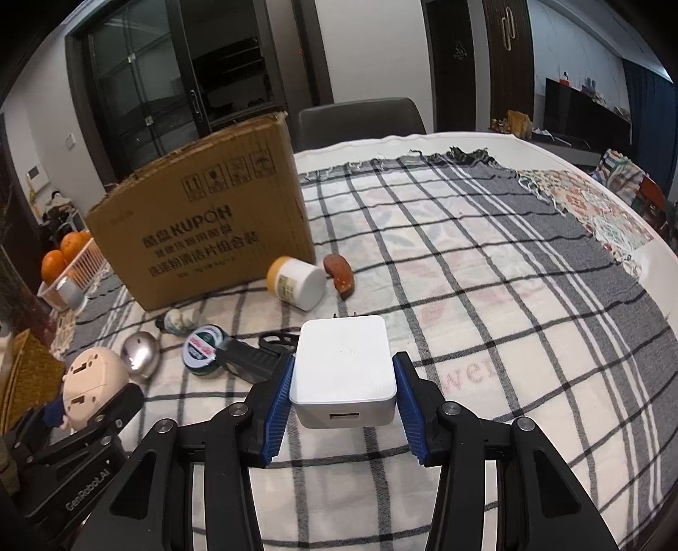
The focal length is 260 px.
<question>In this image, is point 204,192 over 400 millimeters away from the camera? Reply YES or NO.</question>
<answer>NO.</answer>
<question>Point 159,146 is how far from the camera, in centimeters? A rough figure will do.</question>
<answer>Approximately 113 centimeters.</answer>
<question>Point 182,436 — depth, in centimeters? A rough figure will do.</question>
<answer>Approximately 6 centimeters.</answer>
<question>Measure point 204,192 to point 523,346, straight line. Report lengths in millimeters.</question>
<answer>Approximately 292 millimeters.</answer>
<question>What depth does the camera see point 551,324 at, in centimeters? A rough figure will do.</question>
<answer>Approximately 18 centimeters.</answer>
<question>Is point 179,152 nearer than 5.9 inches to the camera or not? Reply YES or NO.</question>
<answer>NO.</answer>
